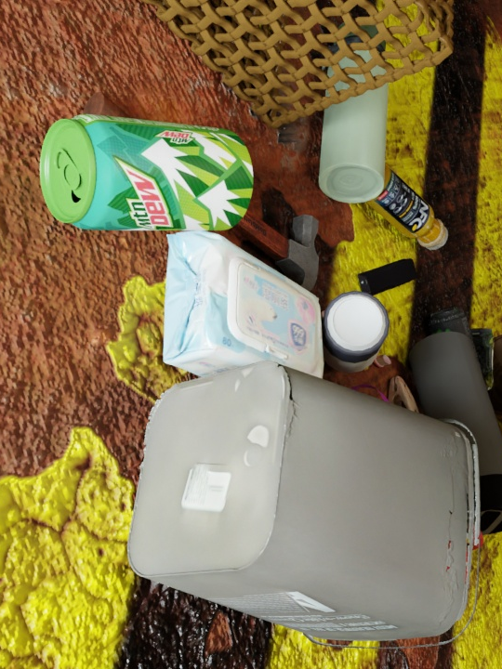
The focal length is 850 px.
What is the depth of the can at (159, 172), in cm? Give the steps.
Edges: (38, 172), (253, 173)
Physical size parallel to the image plane ~ 16.5 cm
Apparent size = sqrt((253 - 38)**2 + (173 - 172)**2) = 215 px
Depth = focal length * physical size / apparent size = 850 * 16.5 / 215 = 65.2 cm
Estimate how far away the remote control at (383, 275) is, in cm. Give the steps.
Edges: (359, 286), (415, 267)
Physical size parallel to the image plane ~ 7.4 cm
Apparent size = sqrt((415 - 359)**2 + (286 - 267)**2) = 59 px
Depth = focal length * physical size / apparent size = 850 * 7.4 / 59 = 106.6 cm
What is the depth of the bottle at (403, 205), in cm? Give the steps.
Edges: (382, 190), (447, 242)
Physical size parallel to the image plane ~ 10.7 cm
Apparent size = sqrt((447 - 382)**2 + (242 - 190)**2) = 83 px
Depth = focal length * physical size / apparent size = 850 * 10.7 / 83 = 109.6 cm
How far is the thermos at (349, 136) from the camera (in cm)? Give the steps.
Edges: (354, 97), (352, 203)
Physical size parallel to the image plane ~ 12.7 cm
Apparent size = sqrt((354 - 352)**2 + (203 - 97)**2) = 106 px
Depth = focal length * physical size / apparent size = 850 * 12.7 / 106 = 101.8 cm
